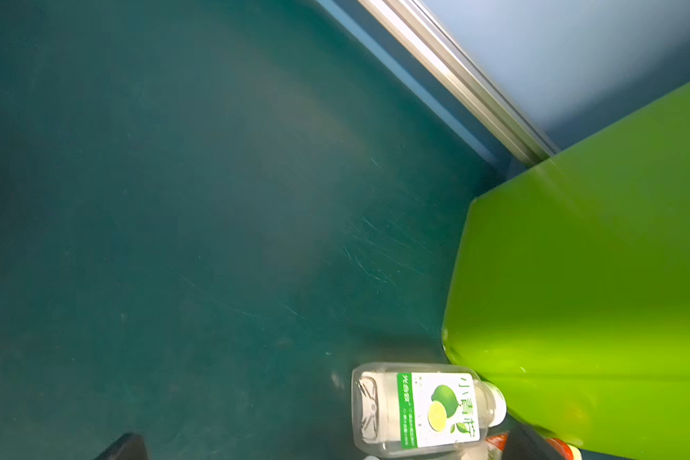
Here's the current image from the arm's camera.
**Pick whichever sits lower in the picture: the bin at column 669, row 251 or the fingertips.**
the fingertips

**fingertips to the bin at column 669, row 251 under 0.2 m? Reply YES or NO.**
NO

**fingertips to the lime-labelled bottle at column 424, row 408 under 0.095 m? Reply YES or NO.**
NO

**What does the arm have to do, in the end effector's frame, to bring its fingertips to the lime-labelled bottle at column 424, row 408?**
right by 0.085 m / down by 0.154 m / forward by 0.135 m

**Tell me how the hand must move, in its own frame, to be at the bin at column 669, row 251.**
right by 0.237 m / down by 0.025 m / forward by 0.144 m

